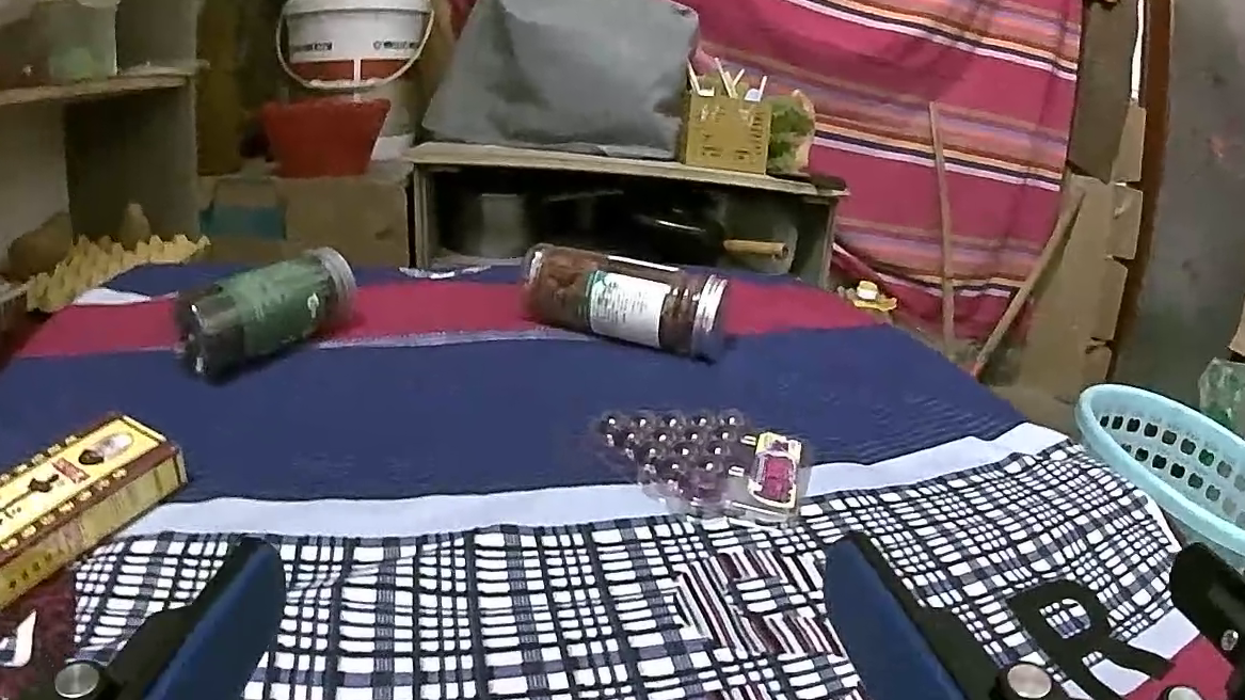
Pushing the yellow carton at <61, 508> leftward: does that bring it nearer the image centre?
no
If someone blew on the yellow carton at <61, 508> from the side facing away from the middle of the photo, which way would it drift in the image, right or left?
right
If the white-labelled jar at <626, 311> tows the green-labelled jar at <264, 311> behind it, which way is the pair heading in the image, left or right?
right
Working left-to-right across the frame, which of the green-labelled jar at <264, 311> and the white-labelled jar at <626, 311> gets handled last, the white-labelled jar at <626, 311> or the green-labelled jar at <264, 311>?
the white-labelled jar
